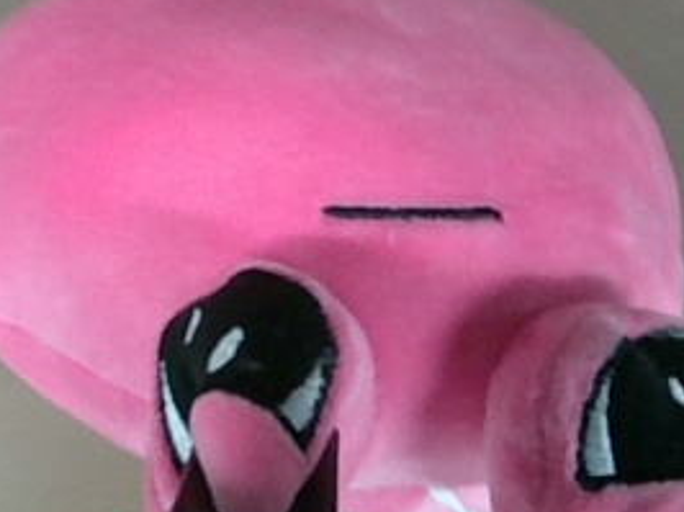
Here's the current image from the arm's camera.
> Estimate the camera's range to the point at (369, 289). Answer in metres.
0.211
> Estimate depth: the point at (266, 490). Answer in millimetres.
137
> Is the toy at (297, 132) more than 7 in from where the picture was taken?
yes
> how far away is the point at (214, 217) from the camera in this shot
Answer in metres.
0.237
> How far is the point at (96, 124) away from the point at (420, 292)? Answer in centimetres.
12.8
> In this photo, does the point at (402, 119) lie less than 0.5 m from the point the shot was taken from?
yes
